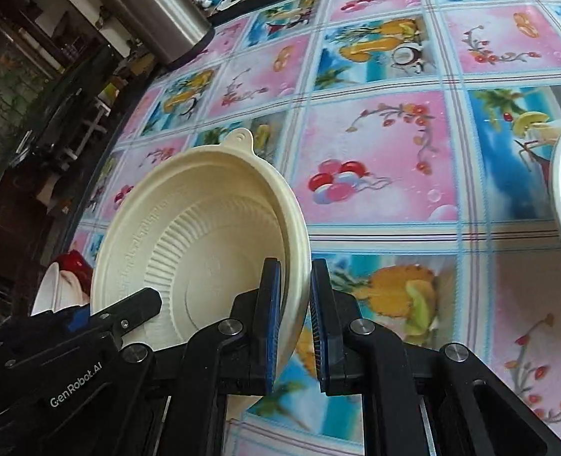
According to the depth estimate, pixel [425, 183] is 19.6 centimeters from the camera.
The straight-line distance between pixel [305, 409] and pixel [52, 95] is 258.1 centimeters.
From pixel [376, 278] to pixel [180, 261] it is 12.5 centimeters.
